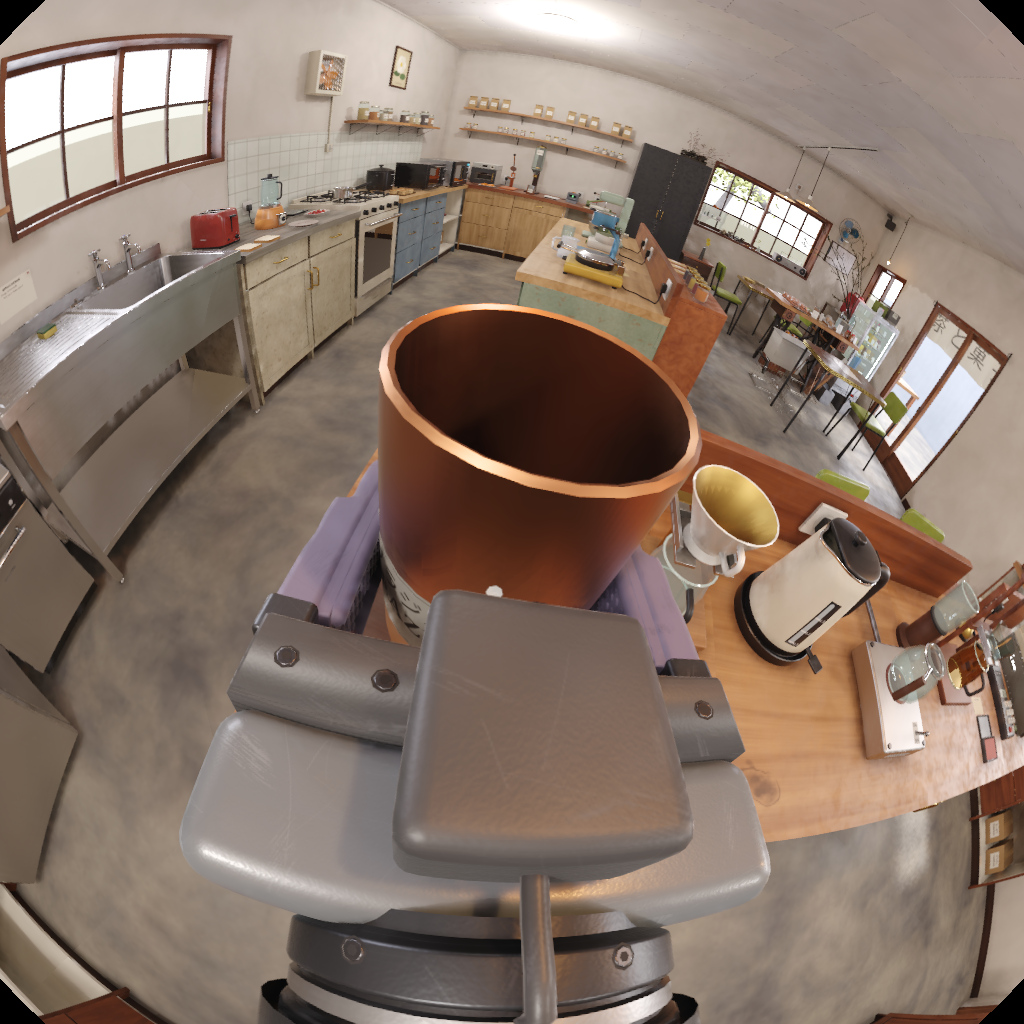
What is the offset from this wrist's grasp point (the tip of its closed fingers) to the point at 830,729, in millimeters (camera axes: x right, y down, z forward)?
(545, 368, 335)

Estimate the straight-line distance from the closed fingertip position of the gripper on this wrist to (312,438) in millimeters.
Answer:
2007

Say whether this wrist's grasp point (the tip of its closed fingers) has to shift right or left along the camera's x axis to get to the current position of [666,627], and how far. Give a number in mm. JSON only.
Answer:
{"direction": "right", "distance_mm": 47}

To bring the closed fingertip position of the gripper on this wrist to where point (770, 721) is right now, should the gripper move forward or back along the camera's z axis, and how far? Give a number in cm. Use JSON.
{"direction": "forward", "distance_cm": 33.9}

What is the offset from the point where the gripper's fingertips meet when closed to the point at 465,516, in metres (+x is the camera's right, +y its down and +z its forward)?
(-0.002, 0.000, -0.085)

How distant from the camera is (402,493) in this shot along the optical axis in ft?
0.267

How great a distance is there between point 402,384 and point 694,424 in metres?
0.070

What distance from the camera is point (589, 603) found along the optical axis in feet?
0.354

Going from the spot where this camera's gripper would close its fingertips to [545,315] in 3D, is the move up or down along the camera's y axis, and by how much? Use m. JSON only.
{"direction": "up", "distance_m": 0.057}

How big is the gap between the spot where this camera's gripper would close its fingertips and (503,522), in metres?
0.087

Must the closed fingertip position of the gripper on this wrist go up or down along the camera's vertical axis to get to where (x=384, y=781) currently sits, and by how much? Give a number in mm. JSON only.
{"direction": "down", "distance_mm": 37}

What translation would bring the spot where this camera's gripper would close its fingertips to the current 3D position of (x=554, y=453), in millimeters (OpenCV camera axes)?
(21, -21, -13)

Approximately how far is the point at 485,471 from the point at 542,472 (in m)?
0.091

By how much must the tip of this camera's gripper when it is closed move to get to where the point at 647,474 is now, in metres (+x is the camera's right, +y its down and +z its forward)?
(0.042, -0.011, -0.049)

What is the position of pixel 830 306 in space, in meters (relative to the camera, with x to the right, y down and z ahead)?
(4.231, -2.730, 3.933)

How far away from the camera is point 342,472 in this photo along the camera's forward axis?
1.774 metres

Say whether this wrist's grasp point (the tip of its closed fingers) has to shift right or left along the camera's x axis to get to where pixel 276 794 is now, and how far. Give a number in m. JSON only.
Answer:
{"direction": "left", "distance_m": 0.026}

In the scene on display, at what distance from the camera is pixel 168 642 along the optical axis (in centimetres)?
110.1

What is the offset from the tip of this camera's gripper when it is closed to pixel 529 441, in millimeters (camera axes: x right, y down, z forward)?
(12, -25, -13)

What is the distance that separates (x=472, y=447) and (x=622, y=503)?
87 millimetres
